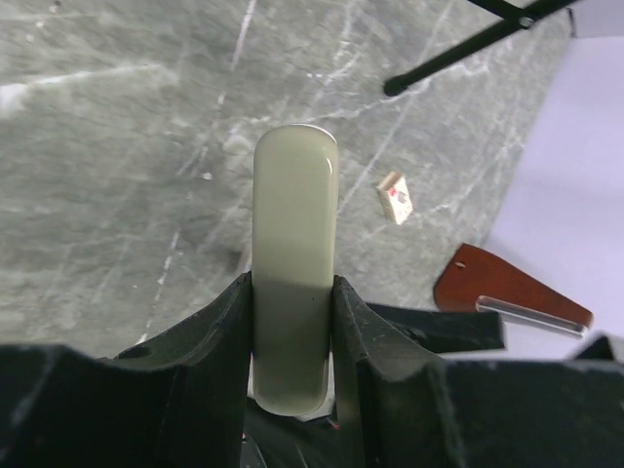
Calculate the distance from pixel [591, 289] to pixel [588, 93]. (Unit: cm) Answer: That's roughly 34.8 cm.
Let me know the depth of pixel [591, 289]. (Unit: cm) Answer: About 62.9 cm.
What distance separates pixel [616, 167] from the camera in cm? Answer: Approximately 63.1 cm.
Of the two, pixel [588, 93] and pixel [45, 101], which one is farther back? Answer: The farther one is pixel [588, 93].
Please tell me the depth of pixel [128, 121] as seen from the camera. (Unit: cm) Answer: Roughly 23.4 cm.
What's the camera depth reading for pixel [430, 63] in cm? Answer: 32.0 cm.
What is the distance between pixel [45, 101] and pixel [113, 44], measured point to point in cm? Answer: About 5.0 cm apart.
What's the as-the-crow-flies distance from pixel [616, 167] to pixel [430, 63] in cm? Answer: They're about 51.6 cm apart.
